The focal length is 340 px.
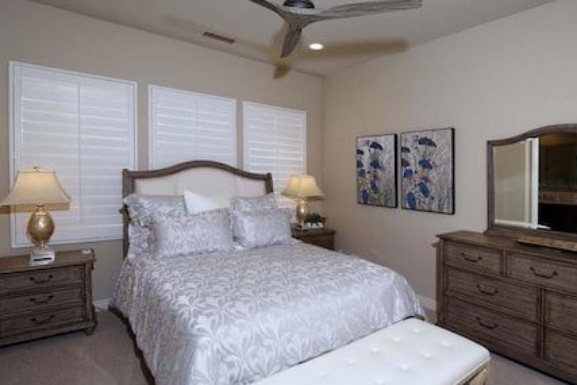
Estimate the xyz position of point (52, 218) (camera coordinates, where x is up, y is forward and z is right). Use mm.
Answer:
(-221, 3316, -2075)

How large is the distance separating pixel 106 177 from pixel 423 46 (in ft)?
11.6

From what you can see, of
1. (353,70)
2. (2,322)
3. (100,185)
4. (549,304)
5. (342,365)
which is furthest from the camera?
(353,70)

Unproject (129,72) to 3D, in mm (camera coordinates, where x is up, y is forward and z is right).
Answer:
(1229, 3632, -1585)

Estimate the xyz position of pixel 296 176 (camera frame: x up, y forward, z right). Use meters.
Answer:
(0.21, 4.37, 0.13)

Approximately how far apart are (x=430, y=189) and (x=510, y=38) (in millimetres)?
1563

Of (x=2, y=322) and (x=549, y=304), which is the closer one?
(x=549, y=304)

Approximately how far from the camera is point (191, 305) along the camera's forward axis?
76.4 inches

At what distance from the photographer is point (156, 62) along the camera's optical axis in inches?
148

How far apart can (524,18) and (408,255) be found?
2.54 metres

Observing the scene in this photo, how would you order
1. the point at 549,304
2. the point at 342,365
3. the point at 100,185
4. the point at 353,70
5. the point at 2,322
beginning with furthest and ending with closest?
1. the point at 353,70
2. the point at 100,185
3. the point at 2,322
4. the point at 549,304
5. the point at 342,365

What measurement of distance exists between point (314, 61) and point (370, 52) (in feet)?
2.42

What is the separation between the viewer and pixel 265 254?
293cm

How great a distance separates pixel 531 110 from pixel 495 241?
1.16 metres

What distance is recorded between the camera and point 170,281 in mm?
2336

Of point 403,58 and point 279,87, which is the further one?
point 279,87

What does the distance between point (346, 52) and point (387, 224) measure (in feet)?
6.86

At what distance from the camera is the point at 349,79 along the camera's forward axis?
444cm

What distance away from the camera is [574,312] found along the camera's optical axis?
2067mm

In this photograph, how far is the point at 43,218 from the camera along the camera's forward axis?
3.10 metres

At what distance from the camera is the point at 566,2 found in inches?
94.2

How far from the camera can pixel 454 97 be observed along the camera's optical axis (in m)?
3.22

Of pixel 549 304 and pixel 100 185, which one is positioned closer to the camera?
pixel 549 304
